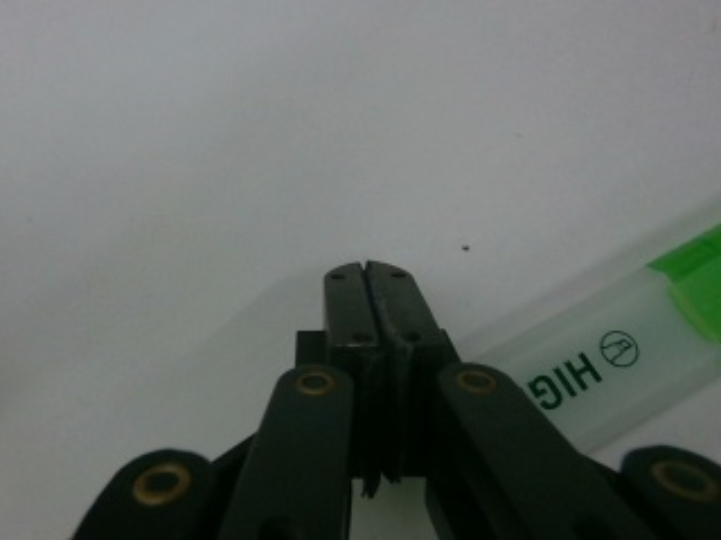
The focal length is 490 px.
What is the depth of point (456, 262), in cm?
11.8
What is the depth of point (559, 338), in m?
0.11
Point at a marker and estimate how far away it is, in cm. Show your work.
Pixel: (620, 354)
Endpoints: (637, 268), (703, 384)
Apparent size = sqrt((703 - 637)^2 + (384 - 268)^2) = 133 px
Actual size: about 2.8 cm
Depth = focal length * actual size / apparent size = 490 * 2.8 / 133 = 10.3 cm
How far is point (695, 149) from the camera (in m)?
0.12
